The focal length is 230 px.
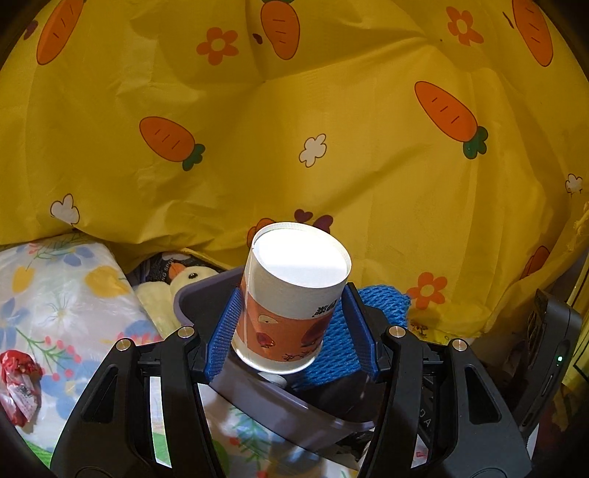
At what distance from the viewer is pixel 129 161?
339mm

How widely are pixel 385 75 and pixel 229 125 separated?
351mm

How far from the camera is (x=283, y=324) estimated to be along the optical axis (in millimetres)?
105

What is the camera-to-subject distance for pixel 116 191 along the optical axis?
1.084ft

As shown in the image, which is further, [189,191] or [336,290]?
[189,191]

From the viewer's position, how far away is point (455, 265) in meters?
0.332

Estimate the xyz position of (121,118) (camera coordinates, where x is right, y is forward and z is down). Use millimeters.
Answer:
(-318, 286, -217)

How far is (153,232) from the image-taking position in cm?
43.1

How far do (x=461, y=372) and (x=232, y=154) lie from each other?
1.755 feet

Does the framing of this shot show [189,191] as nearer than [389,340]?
No

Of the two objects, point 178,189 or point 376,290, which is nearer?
point 376,290

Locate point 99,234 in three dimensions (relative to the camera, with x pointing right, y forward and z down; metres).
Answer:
(-0.366, 0.309, 0.001)

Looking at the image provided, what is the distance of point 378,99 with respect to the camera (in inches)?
13.14

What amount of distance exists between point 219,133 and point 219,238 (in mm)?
265

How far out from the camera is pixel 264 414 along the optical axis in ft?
0.527

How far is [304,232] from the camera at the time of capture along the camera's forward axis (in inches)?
5.01

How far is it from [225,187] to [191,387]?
51.3 centimetres
